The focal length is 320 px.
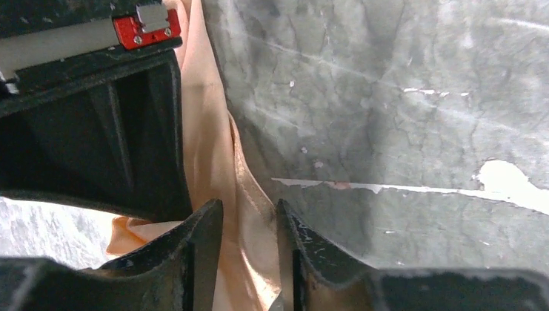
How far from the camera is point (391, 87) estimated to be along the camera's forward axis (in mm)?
121

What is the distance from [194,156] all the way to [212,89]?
0.117 feet

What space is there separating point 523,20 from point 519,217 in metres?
0.06

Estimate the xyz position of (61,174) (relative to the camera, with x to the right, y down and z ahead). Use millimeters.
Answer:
(-68, 6, 98)

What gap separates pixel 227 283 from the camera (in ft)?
0.55

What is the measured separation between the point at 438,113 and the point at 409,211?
3.8cm

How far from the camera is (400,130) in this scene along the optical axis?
122mm

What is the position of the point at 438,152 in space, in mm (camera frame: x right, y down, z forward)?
(59, -1, 117)

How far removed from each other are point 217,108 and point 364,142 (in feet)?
0.24

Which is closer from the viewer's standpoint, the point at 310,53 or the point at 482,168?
the point at 482,168

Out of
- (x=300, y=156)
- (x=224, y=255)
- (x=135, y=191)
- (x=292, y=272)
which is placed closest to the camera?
(x=292, y=272)

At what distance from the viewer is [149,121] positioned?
118 mm

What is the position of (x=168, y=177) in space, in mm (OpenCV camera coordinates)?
(-45, 9, 133)

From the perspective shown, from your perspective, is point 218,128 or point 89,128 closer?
point 89,128

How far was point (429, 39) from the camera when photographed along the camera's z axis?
11.2 centimetres

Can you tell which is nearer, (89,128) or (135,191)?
(89,128)

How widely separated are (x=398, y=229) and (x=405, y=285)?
104 mm

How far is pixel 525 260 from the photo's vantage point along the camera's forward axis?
110mm

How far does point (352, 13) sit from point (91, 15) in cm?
8.9

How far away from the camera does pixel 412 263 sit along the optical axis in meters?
0.13

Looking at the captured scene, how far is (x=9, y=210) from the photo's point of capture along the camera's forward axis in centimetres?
31.3

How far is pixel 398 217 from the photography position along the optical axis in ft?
0.42

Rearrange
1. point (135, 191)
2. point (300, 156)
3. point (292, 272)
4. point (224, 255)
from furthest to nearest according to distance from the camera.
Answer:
point (224, 255) > point (300, 156) > point (135, 191) > point (292, 272)
